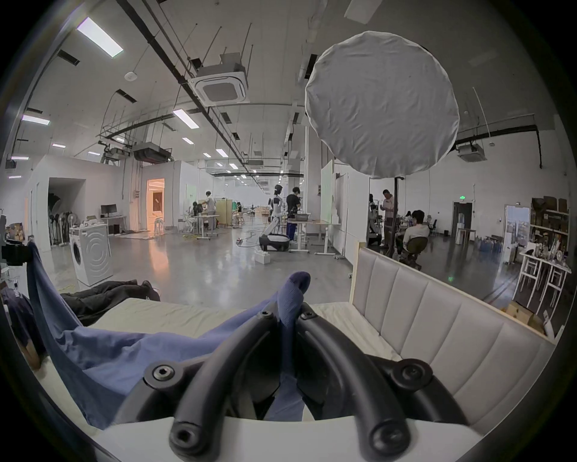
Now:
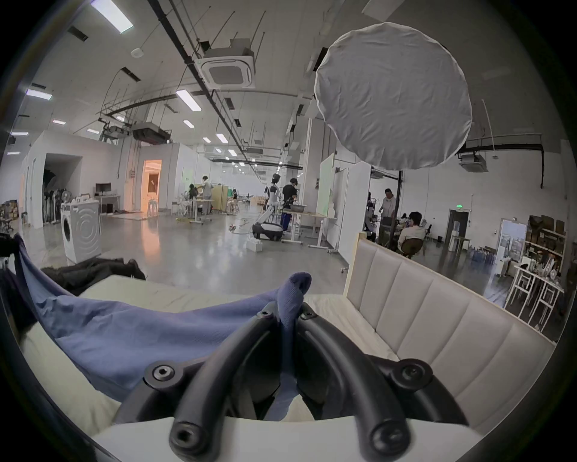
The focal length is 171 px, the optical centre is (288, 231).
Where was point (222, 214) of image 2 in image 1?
[228, 228]
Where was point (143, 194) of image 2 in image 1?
[148, 213]
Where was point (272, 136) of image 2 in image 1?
[271, 146]
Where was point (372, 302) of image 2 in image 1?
[375, 307]
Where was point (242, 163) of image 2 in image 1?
[243, 176]
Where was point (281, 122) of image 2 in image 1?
[278, 132]
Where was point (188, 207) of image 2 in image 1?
[194, 224]
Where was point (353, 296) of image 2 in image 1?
[358, 302]
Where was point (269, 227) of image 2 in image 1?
[276, 238]
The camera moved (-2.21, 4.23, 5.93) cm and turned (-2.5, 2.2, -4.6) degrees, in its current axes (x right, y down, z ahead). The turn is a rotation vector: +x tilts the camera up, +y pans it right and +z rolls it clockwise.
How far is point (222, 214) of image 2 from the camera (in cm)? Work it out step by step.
Match in image 1: (228, 228)
Lens distortion: small
Corrected for the turn = (228, 228) rotated by (2.5, -2.2, 4.6) degrees = (221, 215)
Shift in x = 221 − 222 = -1 px, too small to triangulate
Depth by eye ≈ 648.6 cm
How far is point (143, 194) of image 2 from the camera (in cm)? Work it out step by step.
Match in image 1: (148, 213)
Lens distortion: too large to triangulate
Depth by eye ≈ 534.0 cm
